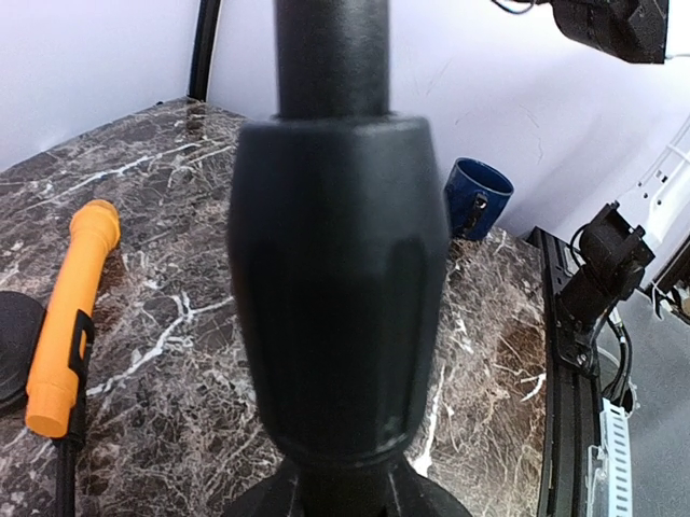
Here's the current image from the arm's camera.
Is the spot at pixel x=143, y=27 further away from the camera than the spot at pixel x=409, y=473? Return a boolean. true
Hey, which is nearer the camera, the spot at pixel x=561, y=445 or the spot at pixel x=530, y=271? the spot at pixel x=561, y=445
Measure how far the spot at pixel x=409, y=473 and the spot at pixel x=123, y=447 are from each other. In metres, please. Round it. 0.21 meters
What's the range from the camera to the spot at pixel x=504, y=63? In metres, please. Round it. 0.47 meters
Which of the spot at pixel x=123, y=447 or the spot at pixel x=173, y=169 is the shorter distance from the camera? the spot at pixel x=123, y=447
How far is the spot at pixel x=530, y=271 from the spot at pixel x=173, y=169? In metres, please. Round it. 0.51 meters
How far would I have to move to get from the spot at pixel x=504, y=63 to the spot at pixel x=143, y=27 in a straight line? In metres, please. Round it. 0.60 meters
